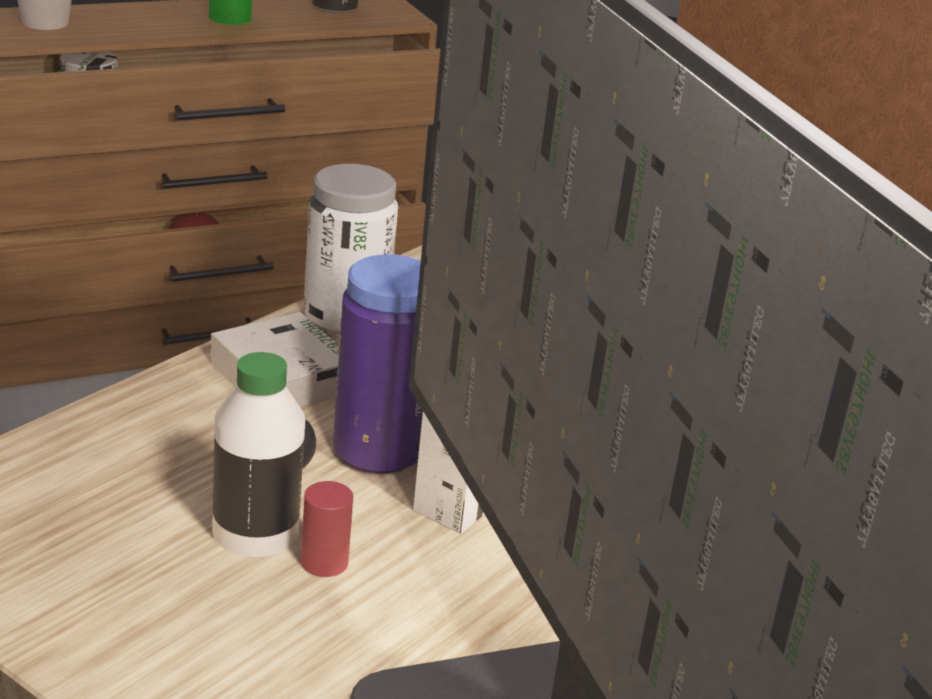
sensor-to-box at (x=290, y=343) distance:
115.1 centimetres
larger camera distance the jar at (x=377, y=366) or the point at (x=421, y=22):
the point at (x=421, y=22)
nearer of the point at (x=289, y=123) and the bottle at (x=258, y=460):
the bottle at (x=258, y=460)
the cylinder at (x=326, y=528) distance to camera:
94.1 centimetres
distance from the cylinder at (x=326, y=528) to the jar at (x=377, y=366):
12.5 centimetres
the point at (x=7, y=381) observed depth:
220.0 centimetres
greater camera distance (the point at (x=327, y=559), the point at (x=730, y=471)):
the point at (x=327, y=559)
straight-line distance the bottle at (x=258, y=460) to the point at (x=300, y=36):
131.7 centimetres
